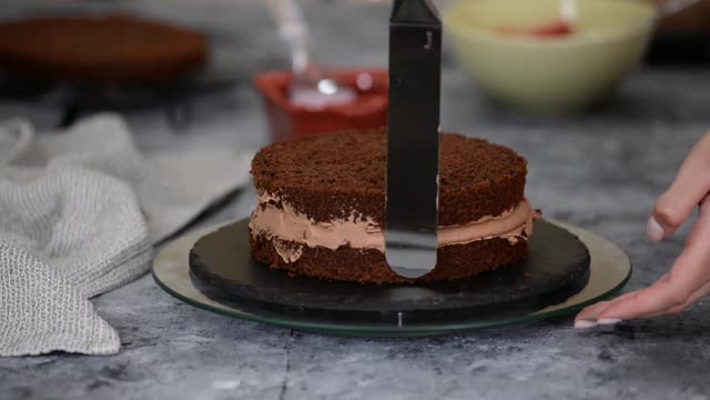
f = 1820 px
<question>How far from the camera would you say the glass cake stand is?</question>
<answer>43.4 inches.</answer>
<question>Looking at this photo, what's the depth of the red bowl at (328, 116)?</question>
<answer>62.4 inches.</answer>
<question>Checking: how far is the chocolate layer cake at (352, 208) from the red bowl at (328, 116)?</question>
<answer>17.5 inches.</answer>
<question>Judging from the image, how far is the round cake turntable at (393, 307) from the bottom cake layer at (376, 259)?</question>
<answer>2.1 inches.</answer>
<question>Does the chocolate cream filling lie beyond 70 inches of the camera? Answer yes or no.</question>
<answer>No.</answer>
